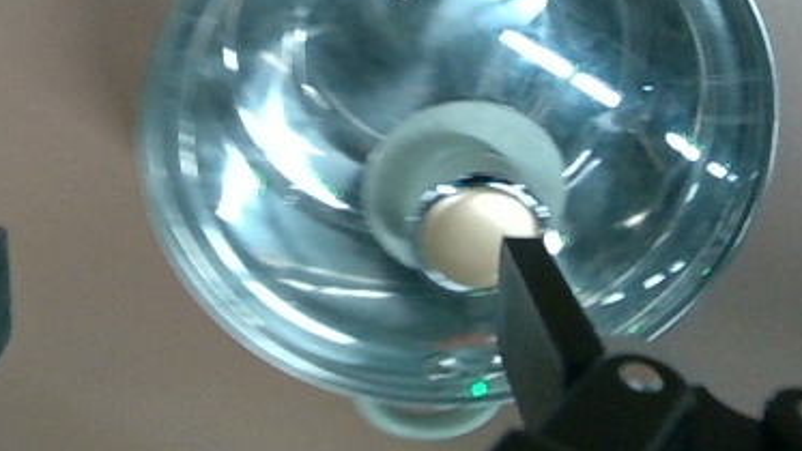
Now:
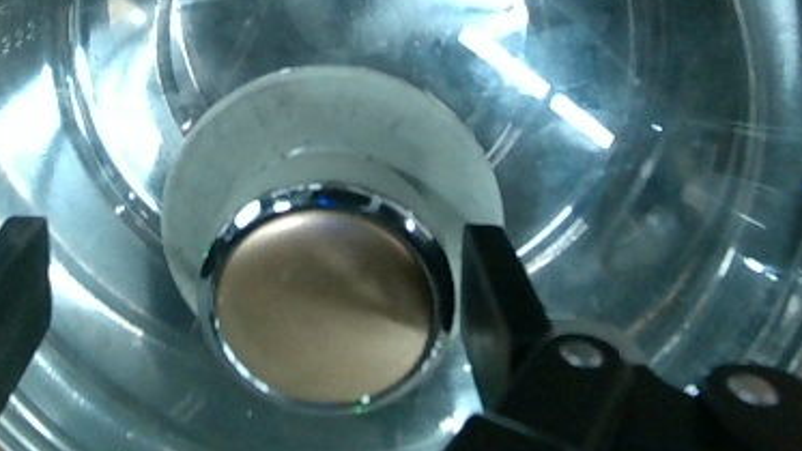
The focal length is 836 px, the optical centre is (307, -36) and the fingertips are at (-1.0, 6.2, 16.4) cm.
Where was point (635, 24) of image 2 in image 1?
[621, 16]
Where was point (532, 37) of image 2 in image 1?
[552, 37]
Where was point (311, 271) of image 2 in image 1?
[473, 222]
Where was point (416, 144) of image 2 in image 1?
[514, 144]
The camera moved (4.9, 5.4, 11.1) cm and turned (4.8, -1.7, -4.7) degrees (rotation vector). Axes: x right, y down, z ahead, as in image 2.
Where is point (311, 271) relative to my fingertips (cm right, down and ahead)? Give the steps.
In image 1: (473, 222)
Lens distortion: small
With the camera's turn undone = (473, 222) rotated by (-4.8, 1.7, 4.7) degrees = (479, 317)
Parallax in x = 479 - 311 = 168 px
Pixels from centre = 479 - 307 = 172 px
Depth = (focal length * move right - pixels from centre * move ahead) / parallax = (836 * 4.9 - 172 * 11.1) / 168 = (4096.4 - 1909.2) / 168 = 2187.2 / 168 = 13.0 cm
Right of the camera = (x - centre x) * depth / focal length = (311 - 307) * 13.0 / 836 = 0.1 cm
Down from the camera = (y - centre y) * depth / focal length = (271 - (-36)) * 13.0 / 836 = 4.8 cm
Offset = (right, down, depth) - fingertips = (0.1, 4.8, 13.0) - (-1.0, 6.2, 16.4) = (1.1, -1.4, -3.4) cm
Between the fingers? maybe
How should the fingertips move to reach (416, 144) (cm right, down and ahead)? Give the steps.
In image 1: (514, 144)
Lens distortion: small
With the camera's turn undone = (514, 144) rotated by (-4.8, 1.7, 4.7) degrees = (527, 239)
Parallax in x = 527 - 416 = 111 px
Pixels from centre = 527 - 307 = 220 px
Depth = (focal length * move right - pixels from centre * move ahead) / parallax = (836 * 4.9 - 220 * 11.1) / 111 = (4096.4 - 2442) / 111 = 1654.4 / 111 = 14.9 cm
Right of the camera = (x - centre x) * depth / focal length = (416 - 307) * 14.9 / 836 = 1.9 cm
Down from the camera = (y - centre y) * depth / focal length = (144 - (-36)) * 14.9 / 836 = 3.2 cm
Offset = (right, down, depth) - fingertips = (1.9, 3.2, 14.9) - (-1.0, 6.2, 16.4) = (2.9, -3.0, -1.5) cm
Between the fingers? no
